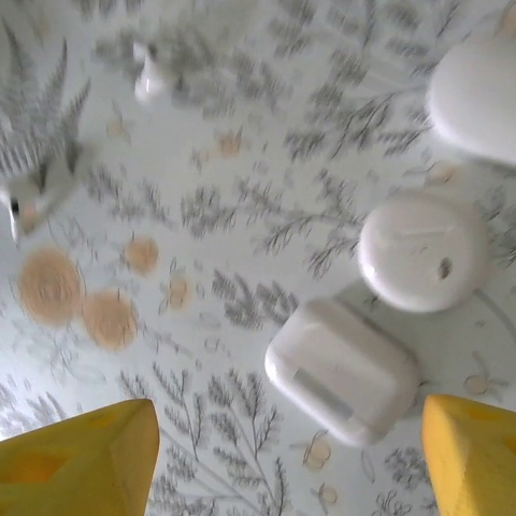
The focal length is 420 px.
(1) Do you know how wide the charging case at (349, 375) is (mm)? No need to be exact.
Solution: Approximately 58 mm.
(2) Please tell me the depth of the charging case at (349, 375) as seen from the camera. (Unit: mm) No need to be exact.
Solution: Roughly 164 mm.
